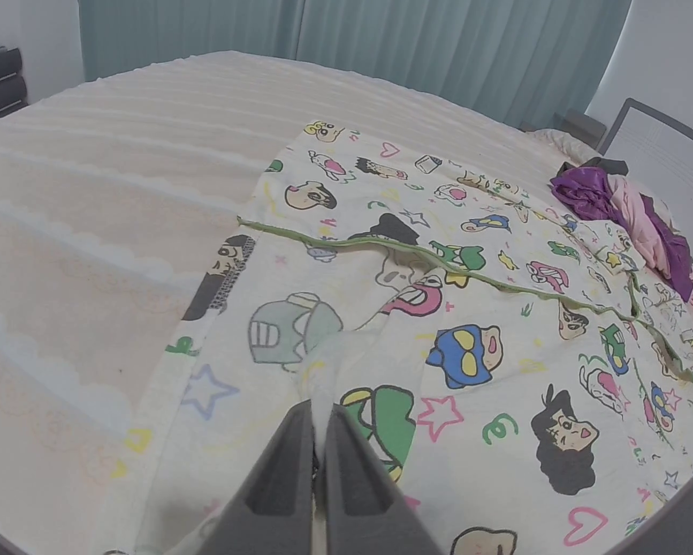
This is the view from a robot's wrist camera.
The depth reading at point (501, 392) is 13.3 cm.
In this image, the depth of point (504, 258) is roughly 22.0 cm.
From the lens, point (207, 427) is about 8.9 cm away.
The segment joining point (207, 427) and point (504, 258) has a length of 23.8 cm.
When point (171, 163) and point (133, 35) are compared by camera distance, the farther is point (133, 35).
